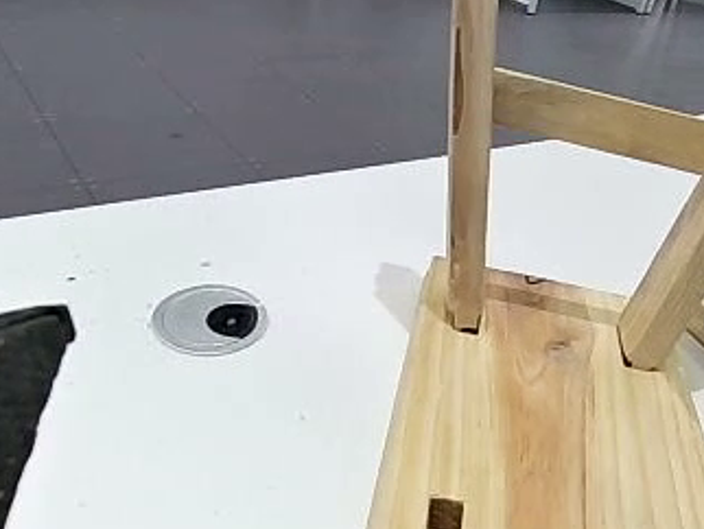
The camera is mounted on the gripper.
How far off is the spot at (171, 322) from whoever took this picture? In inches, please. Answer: About 14.1 inches.
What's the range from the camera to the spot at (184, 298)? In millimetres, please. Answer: Roughly 376 millimetres.
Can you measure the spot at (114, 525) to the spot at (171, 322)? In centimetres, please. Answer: Close to 12.6 centimetres.
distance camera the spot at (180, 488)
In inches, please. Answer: 10.5 inches from the camera.
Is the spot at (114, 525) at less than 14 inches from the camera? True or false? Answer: True.
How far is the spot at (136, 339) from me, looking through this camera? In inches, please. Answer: Approximately 13.6 inches.
